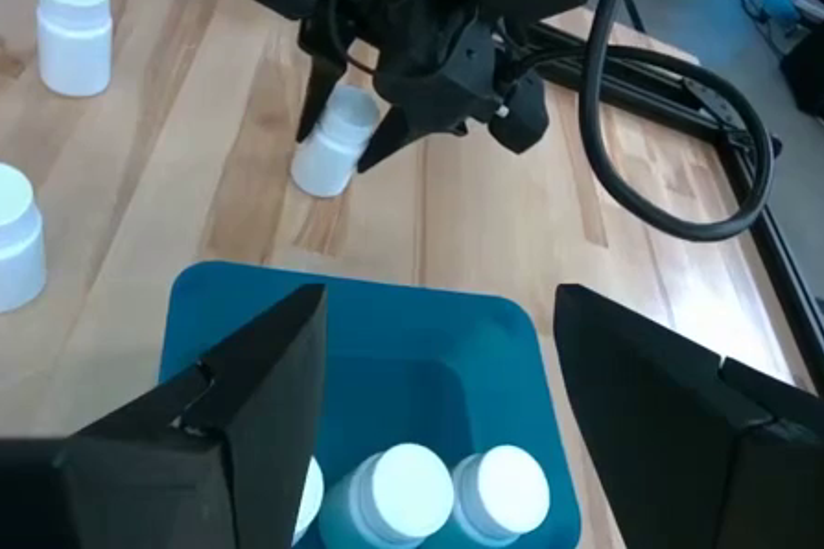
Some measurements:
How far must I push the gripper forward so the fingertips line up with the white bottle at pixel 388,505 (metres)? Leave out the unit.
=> 0.081
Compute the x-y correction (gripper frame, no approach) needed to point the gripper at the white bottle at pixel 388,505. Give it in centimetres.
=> 1.5 to the left, 13.1 down
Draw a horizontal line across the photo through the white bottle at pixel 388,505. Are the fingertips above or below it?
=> above
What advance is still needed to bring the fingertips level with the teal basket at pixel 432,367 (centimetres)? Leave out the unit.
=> 20.8
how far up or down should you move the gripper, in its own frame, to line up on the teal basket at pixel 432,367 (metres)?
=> 0.155 down
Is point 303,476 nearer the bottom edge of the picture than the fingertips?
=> yes
